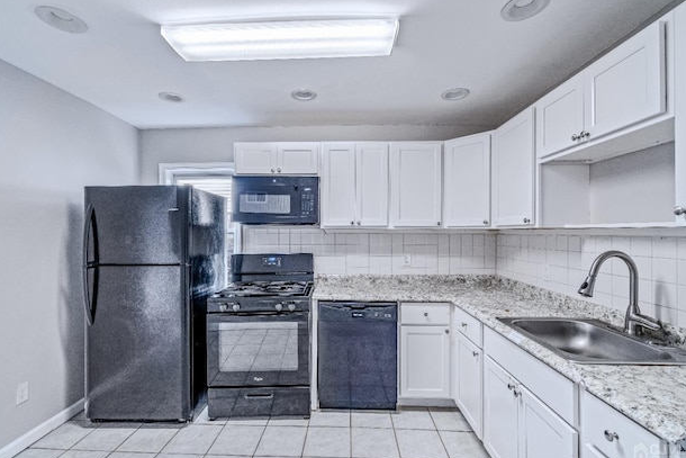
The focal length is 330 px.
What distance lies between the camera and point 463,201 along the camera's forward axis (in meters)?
2.65

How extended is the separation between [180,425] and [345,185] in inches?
85.3

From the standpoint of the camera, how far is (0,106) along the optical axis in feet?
6.34

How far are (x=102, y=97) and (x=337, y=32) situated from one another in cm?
203

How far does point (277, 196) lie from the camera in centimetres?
269

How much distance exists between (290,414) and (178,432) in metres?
0.77

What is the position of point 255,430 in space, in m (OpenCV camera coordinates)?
(-0.61, 1.40, 2.26)

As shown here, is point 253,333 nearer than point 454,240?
Yes

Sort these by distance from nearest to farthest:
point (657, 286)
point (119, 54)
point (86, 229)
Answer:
point (657, 286) → point (119, 54) → point (86, 229)

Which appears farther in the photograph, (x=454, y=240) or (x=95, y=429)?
(x=454, y=240)

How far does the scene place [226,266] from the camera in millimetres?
2979

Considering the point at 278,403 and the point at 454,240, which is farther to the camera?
the point at 454,240

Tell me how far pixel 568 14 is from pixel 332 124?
194cm

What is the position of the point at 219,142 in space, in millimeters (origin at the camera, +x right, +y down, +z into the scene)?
(-1217, -855, 3181)

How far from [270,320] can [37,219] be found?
169 cm

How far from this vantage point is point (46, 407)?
2201 millimetres

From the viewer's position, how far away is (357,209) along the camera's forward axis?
9.10 ft

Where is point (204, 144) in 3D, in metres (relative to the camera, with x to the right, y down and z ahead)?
(-1.38, -0.84, 3.19)

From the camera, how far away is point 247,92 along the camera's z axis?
7.76 feet

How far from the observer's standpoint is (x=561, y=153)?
1738 mm

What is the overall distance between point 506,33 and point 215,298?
2.44m

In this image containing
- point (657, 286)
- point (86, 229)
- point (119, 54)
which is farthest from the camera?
point (86, 229)

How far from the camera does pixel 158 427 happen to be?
7.50 feet
